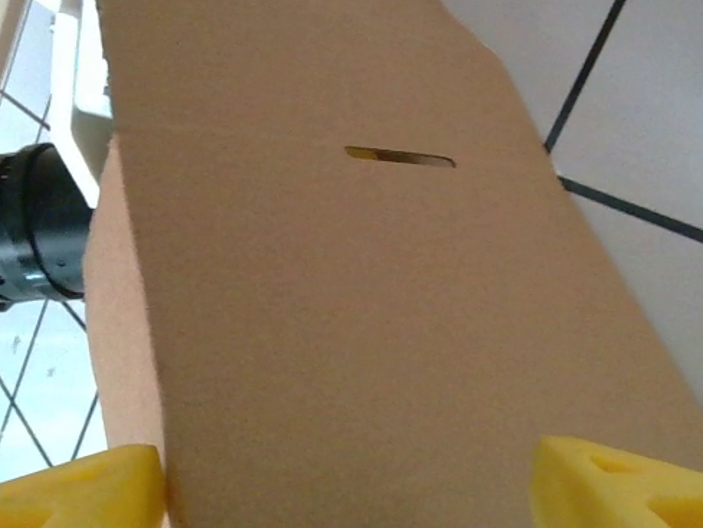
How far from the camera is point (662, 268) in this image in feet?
0.595

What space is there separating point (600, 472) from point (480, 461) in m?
0.054

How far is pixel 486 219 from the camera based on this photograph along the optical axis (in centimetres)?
17.5

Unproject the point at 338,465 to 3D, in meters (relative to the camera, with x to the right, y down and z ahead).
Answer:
(-0.003, 0.038, 0.108)

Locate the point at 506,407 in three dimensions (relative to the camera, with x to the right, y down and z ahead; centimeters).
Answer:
(3.8, 3.5, 14.0)

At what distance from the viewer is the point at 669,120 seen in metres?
0.184

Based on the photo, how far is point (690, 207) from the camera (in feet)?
0.585

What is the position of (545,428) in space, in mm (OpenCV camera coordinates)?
(49, 41, 144)

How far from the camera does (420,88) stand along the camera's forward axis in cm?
18.7

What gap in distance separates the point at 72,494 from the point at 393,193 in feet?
0.363

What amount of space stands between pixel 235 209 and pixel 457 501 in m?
0.079

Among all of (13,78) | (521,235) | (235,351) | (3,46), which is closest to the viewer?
(235,351)

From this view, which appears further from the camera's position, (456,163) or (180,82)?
(456,163)

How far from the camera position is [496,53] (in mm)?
223

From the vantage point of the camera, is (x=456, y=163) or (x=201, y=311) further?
(x=456, y=163)

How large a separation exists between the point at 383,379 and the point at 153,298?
5.2 cm

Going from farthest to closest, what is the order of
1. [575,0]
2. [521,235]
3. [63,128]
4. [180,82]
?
[575,0]
[521,235]
[63,128]
[180,82]

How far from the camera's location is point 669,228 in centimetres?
18.1

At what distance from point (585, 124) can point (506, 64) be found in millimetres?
41

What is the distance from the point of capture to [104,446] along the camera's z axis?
352 mm

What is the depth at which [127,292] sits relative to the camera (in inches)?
4.61

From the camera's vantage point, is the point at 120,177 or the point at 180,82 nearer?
the point at 120,177

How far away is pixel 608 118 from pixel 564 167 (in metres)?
0.021
